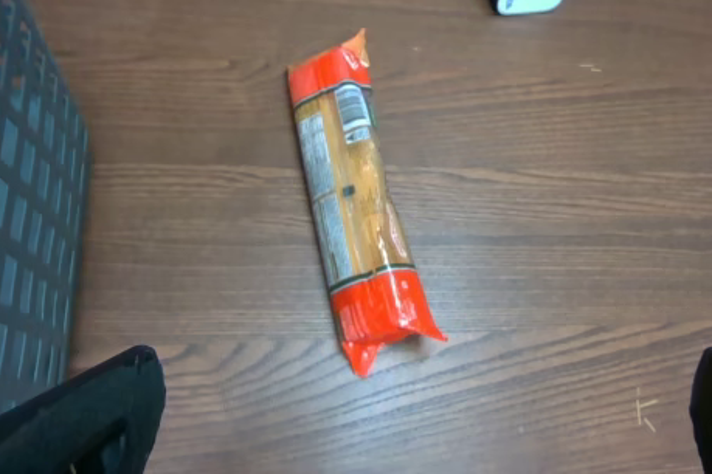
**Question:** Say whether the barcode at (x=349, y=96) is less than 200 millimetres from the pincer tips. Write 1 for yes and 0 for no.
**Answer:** 0

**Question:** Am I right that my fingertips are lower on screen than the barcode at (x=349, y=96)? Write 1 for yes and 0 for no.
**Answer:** 1

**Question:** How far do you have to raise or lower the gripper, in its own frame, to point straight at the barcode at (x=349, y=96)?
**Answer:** 48 millimetres down

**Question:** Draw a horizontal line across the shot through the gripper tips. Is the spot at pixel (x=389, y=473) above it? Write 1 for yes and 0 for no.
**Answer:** 0

